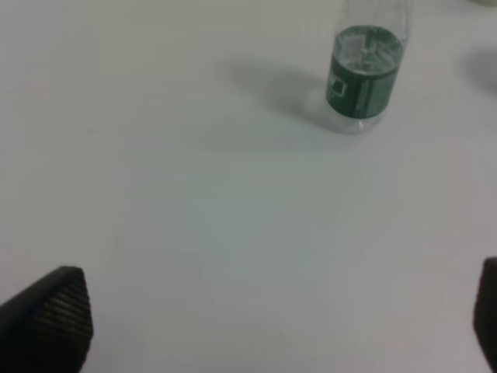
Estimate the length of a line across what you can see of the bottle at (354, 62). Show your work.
Real span ~ 5.2 cm
Edge pixels: (331, 59), (397, 69)
Apparent span = sqrt((397 - 331)**2 + (69 - 59)**2) = 67 px
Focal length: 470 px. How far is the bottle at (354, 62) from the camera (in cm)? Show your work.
Distance from the camera = focal length * real span / apparent span = 470 * 5.2 / 67 = 36.5 cm
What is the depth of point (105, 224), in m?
0.365
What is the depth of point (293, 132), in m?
0.418
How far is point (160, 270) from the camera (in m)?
0.341
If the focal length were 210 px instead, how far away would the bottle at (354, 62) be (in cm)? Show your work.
Distance from the camera = focal length * real span / apparent span = 210 * 5.2 / 67 = 16.3 cm
